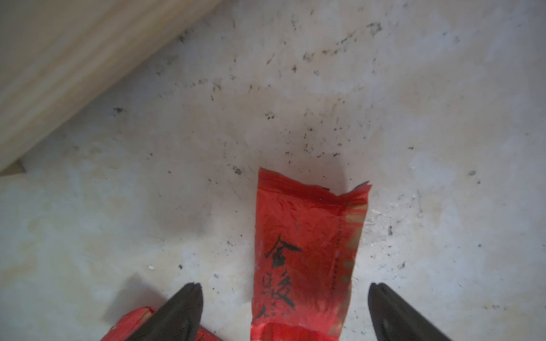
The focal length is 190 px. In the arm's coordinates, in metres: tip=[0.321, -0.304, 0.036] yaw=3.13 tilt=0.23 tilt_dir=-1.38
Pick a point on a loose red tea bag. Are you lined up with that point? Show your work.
Loose red tea bag: at (307, 251)
Where the gripper would land: (279, 288)
Error right in the picture ≈ 0.012 m
Error up in the picture ≈ 0.025 m
Picture right, in the arm's axes = (cos(yaw), sin(yaw)) = (cos(3.13), sin(3.13)) = (-1.000, 0.012)
Picture up, in the arm's axes = (-sin(yaw), cos(yaw)) = (-0.012, -1.000)
Move = error right × picture right + error up × picture up = 0.012 × (-1.000, 0.012) + 0.025 × (-0.012, -1.000) = (-0.012, -0.025) m
Goal = tip + move = (0.321, -0.304) + (-0.012, -0.025) = (0.309, -0.329) m
Length of the move = √((-0.012)² + (-0.025)²) = 0.028 m
Lined up (within 0.02 m)? 0.028 ≥ 0.02, so no
